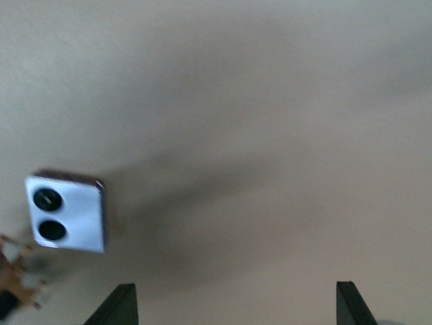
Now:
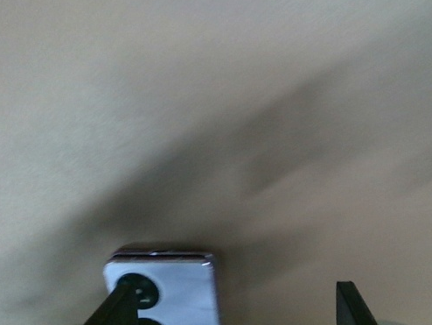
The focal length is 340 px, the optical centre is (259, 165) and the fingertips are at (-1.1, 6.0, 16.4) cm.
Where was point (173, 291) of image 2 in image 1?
[73, 204]
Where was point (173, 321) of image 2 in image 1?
[71, 225]
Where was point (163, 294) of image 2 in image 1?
[66, 205]
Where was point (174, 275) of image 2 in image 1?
[75, 193]
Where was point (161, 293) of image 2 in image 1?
[64, 204]
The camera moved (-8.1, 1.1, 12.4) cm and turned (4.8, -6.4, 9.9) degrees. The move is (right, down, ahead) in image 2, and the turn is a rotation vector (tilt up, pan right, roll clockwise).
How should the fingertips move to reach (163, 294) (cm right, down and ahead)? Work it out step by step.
Match in image 1: (66, 205)
Lens distortion: too large to triangulate
Depth ≈ 23.4 cm
Right of the camera = (x − centre x) × depth / focal length = (163 − 259) × 23.4 / 340 = -6.6 cm
Down from the camera = (y − centre y) × depth / focal length = (294 − 165) × 23.4 / 340 = 8.9 cm
From the fingertips = (right, down, depth) − fingertips = (-6.6, 8.9, 23.4) − (-1.1, 6.0, 16.4) = (-5.5, 2.9, 7.0) cm
Between the fingers? no
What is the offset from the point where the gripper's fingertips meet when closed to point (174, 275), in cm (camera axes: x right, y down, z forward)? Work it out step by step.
Match in image 1: (75, 193)
Lens distortion: too large to triangulate
Depth ≈ 22.6 cm
Right of the camera = (x − centre x) × depth / focal length = (174 − 259) × 22.6 / 340 = -5.7 cm
Down from the camera = (y − centre y) × depth / focal length = (275 − 165) × 22.6 / 340 = 7.3 cm
From the fingertips = (right, down, depth) − fingertips = (-5.7, 7.3, 22.6) − (-1.1, 6.0, 16.4) = (-4.6, 1.3, 6.2) cm
Between the fingers? no
